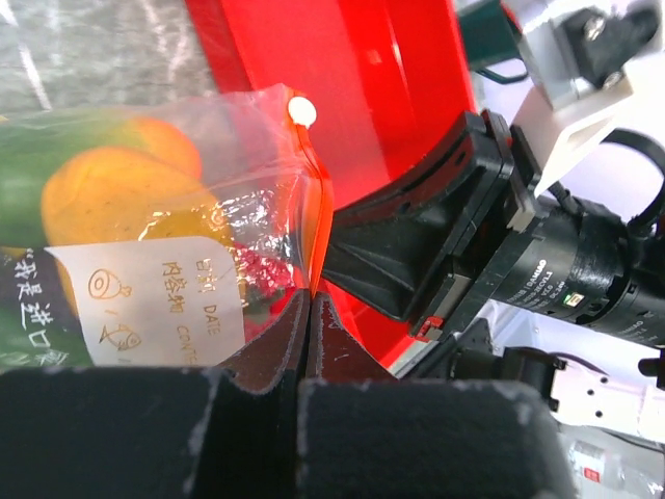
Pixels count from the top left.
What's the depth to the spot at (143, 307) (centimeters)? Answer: 14.6
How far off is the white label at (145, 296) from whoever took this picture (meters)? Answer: 0.147
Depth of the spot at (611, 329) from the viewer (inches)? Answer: 7.6
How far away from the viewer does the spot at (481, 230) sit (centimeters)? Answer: 18.0
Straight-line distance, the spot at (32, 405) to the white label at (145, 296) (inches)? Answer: 4.8
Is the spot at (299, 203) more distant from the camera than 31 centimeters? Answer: no
